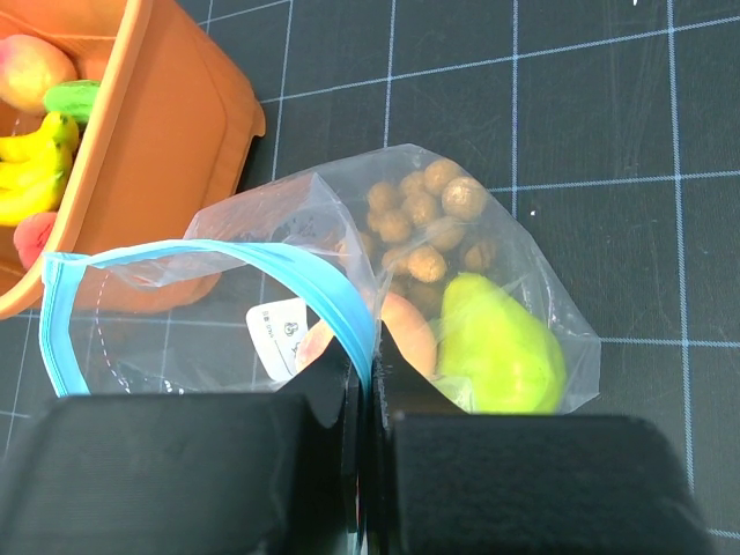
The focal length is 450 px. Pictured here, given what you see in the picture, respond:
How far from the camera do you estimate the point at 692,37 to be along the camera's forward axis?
1.005 feet

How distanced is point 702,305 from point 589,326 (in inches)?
2.61

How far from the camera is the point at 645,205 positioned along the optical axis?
0.299 metres

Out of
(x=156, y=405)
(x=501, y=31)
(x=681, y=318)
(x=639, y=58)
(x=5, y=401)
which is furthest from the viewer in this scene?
(x=5, y=401)

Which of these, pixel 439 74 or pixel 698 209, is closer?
pixel 698 209

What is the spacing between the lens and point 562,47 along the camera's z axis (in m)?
0.338

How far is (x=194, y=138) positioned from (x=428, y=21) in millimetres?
219

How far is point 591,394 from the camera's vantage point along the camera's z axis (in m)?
0.290

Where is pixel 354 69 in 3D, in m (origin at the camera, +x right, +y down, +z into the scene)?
(-0.016, -0.185, 0.403)

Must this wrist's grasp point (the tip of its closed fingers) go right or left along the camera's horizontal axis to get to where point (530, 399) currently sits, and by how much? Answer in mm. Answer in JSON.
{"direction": "right", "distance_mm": 93}

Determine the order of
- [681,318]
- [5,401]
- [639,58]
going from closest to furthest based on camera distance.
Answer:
[681,318], [639,58], [5,401]

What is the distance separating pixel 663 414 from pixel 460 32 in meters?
0.320

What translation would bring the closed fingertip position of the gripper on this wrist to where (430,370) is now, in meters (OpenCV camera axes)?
(0.037, 0.036, 0.113)

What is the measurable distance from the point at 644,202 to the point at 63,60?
571mm

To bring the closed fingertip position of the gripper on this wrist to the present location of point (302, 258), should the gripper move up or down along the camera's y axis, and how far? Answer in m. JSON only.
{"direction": "up", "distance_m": 0.023}

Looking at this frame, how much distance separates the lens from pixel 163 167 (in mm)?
315

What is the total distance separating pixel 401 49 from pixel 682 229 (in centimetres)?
26.1

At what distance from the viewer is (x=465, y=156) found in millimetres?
351

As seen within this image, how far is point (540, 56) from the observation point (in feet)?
1.124

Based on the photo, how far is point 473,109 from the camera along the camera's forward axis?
0.355m

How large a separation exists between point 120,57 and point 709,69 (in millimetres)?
374

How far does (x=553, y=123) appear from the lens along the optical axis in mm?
331

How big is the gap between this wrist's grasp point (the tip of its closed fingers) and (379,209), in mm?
208

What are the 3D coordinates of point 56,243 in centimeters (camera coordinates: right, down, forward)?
(-18.1, -1.9, 25.7)

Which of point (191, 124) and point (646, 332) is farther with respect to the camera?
point (191, 124)

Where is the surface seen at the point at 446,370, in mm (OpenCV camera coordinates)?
(45, 56, 269)

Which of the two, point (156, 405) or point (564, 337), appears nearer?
point (156, 405)
